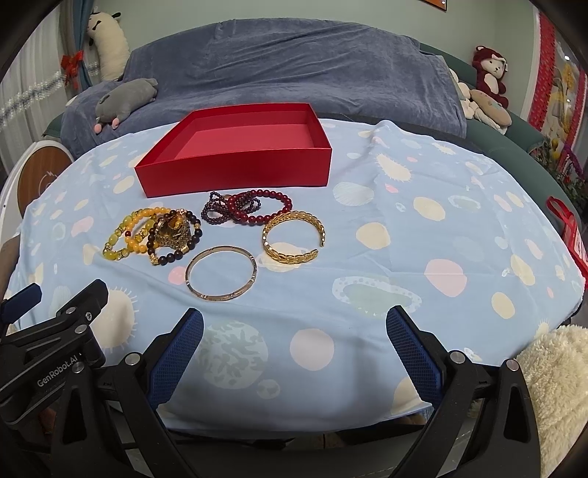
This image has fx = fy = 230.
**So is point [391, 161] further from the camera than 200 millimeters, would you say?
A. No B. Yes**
B

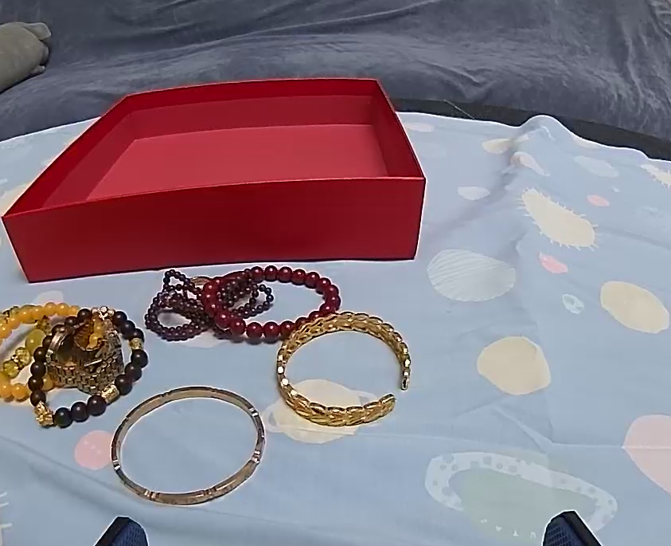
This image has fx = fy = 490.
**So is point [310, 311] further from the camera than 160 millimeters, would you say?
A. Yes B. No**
A

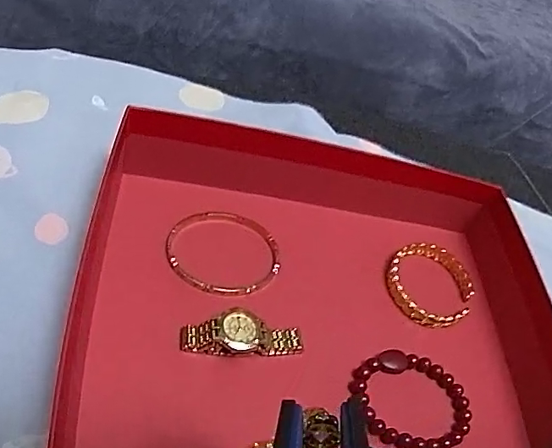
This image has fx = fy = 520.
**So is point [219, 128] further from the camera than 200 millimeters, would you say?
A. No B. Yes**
B

